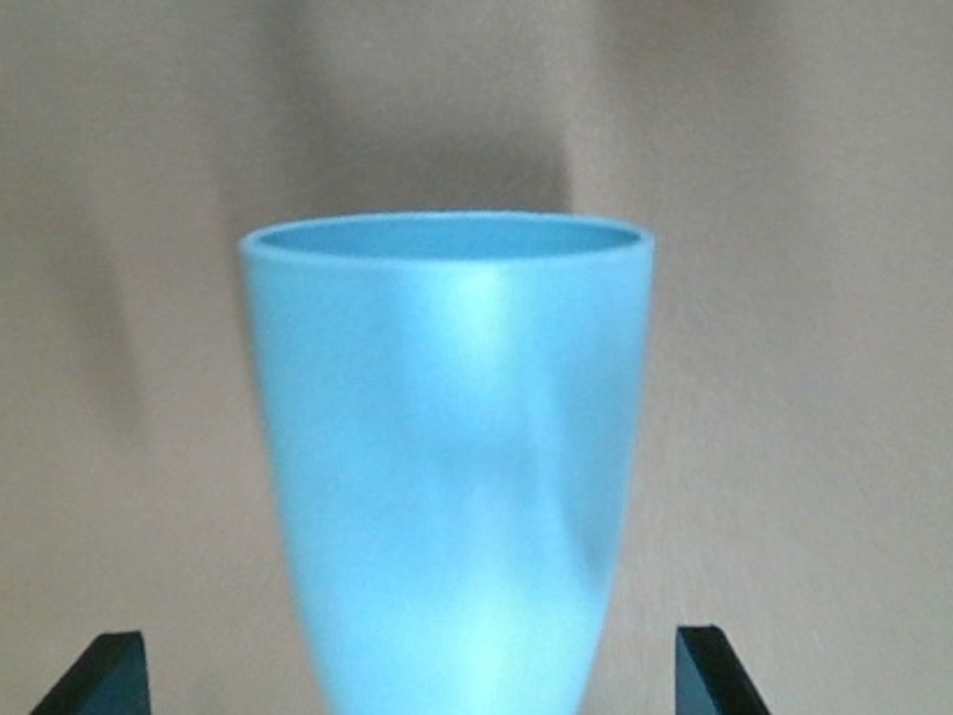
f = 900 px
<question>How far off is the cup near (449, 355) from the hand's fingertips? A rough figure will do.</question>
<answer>5 cm</answer>
